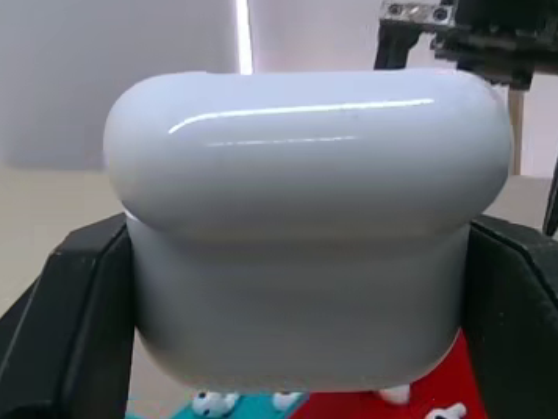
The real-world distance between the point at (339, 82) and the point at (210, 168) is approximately 0.020 m.
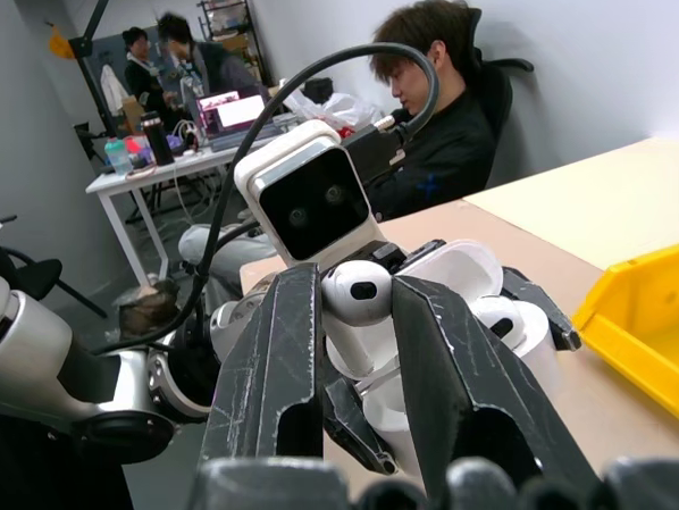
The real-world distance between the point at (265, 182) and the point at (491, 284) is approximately 0.095 m.
